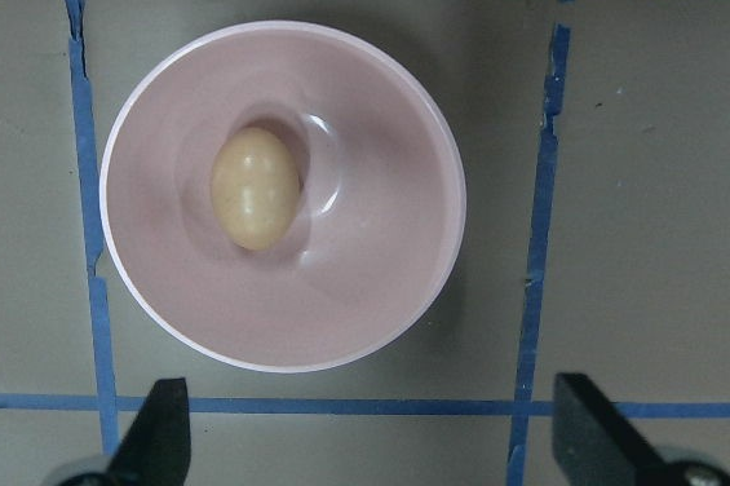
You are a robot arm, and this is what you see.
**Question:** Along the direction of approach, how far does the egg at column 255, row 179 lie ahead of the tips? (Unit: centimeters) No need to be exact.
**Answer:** 12

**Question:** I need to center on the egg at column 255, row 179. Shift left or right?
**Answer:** left

